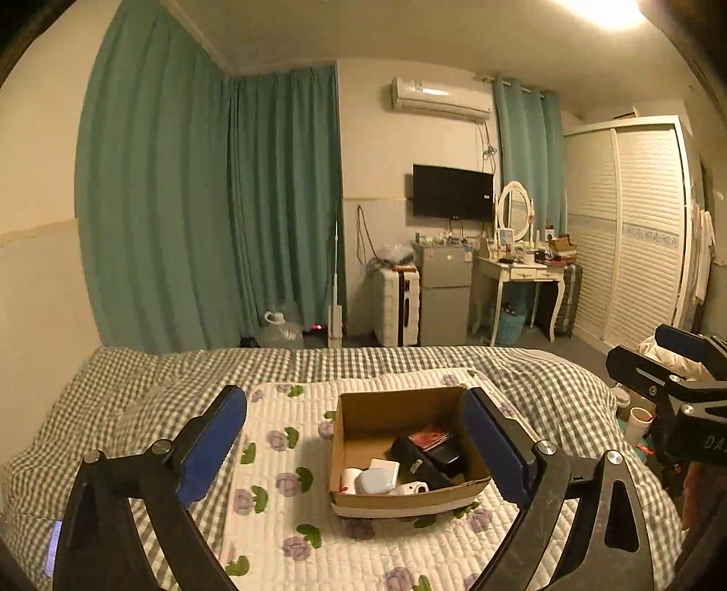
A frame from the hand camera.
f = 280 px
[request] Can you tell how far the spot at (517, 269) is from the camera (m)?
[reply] 1.798 m
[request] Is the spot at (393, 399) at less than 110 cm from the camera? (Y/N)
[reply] Y
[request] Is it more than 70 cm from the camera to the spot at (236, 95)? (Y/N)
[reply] Y
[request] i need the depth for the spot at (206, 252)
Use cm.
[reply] 161.3 cm
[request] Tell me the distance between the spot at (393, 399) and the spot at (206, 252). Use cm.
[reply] 163.6 cm
